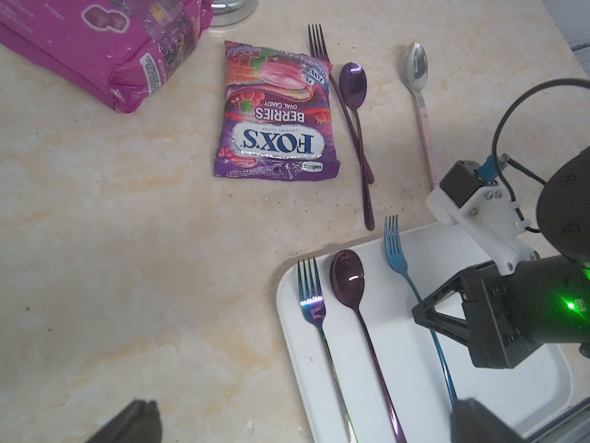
Prompt: Determine if the end effector, advanced 10 centimetres along its pointing direction, would still be short of the spoon at pixel (347,281). Yes or no?
Response: Yes.

Prompt: Estimate how far from the lens the blue fork at pixel (397,252) is. [cm] Leave out the unit.
Response: 33.7

Prompt: How far should the hand move laterally to line up with the blue fork at pixel (397,252)? [cm]
Response: 11.5 right

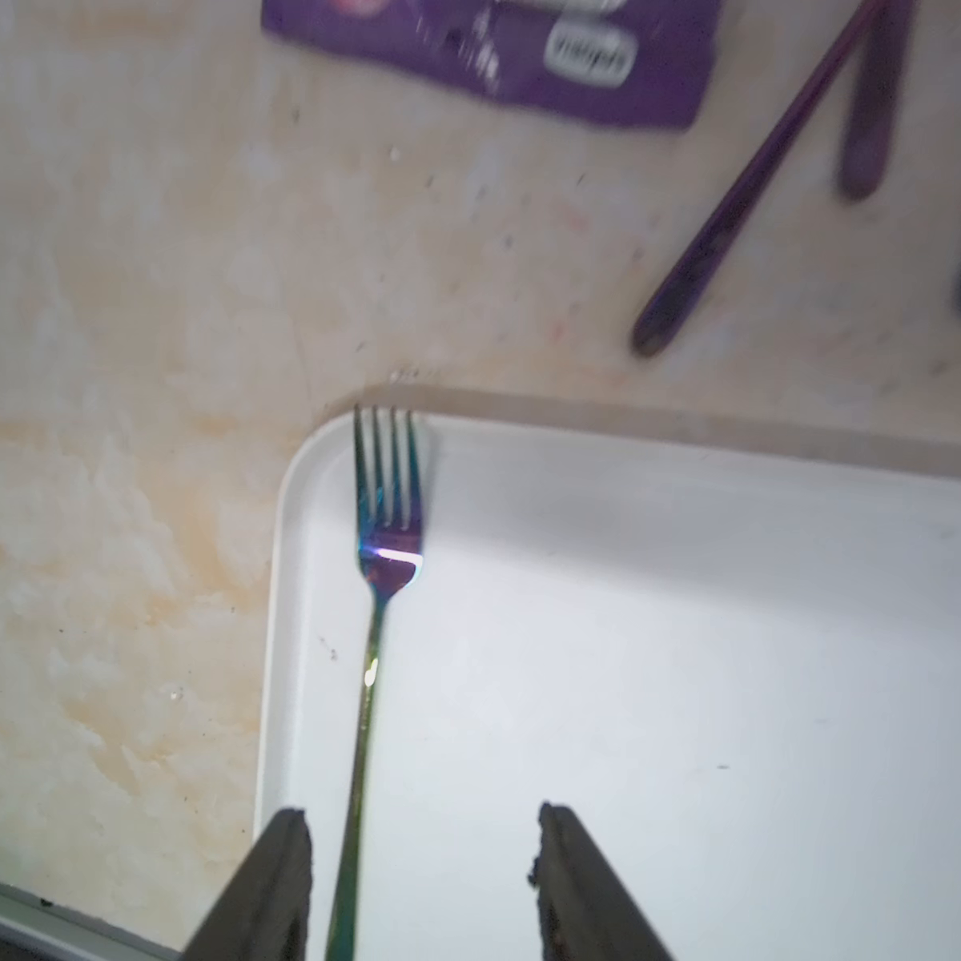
Prompt: Determine if the end effector, advanced 4 centimetres along its pointing direction, would still be short of the glossy iridescent metal fork at pixel (388,516). Yes or no?
Response: Yes.

Prompt: Estimate how far from the lens the smooth white plastic tray at pixel (754,665) is. [cm] Leave out the unit.
Response: 16.0

Prompt: How far should the hand move laterally to line up with the glossy iridescent metal fork at pixel (388,516)? [cm]
Response: 1.6 left

